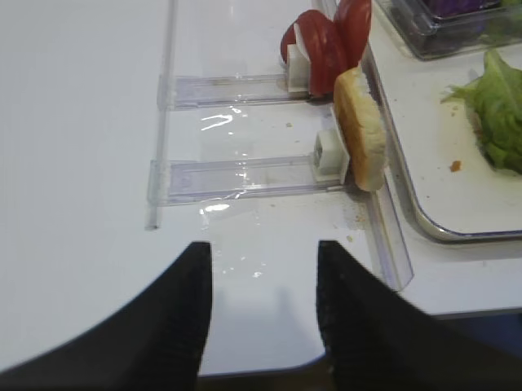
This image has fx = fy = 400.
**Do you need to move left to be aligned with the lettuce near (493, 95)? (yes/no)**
No.

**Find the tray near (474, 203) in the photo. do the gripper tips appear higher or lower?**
The gripper tips are lower in the photo.

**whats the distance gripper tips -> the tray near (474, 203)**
My estimate: 25.1 cm.

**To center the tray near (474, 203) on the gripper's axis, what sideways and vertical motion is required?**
Shift 16.5 cm to the right and 6.2 cm down.

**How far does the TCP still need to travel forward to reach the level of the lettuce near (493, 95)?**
It's 23.2 cm.

